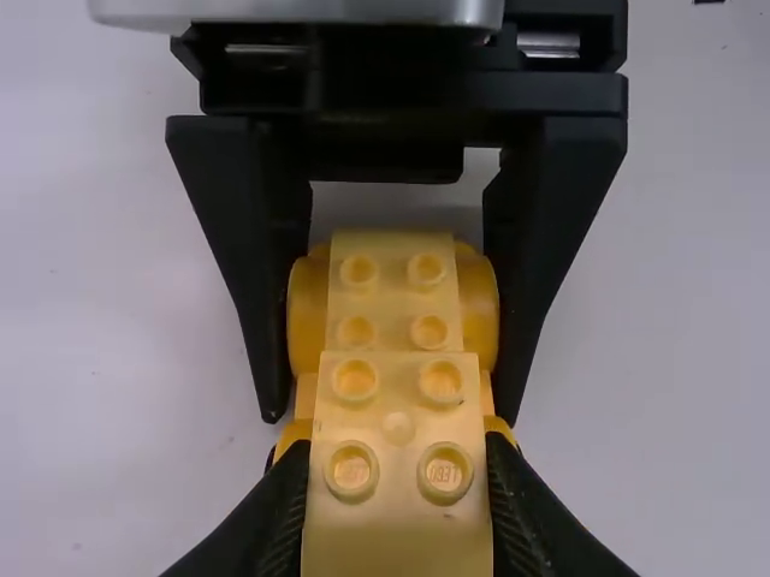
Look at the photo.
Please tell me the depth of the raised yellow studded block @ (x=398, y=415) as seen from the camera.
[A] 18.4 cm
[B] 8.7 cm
[B]

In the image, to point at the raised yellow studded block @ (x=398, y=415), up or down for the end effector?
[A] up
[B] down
[A]

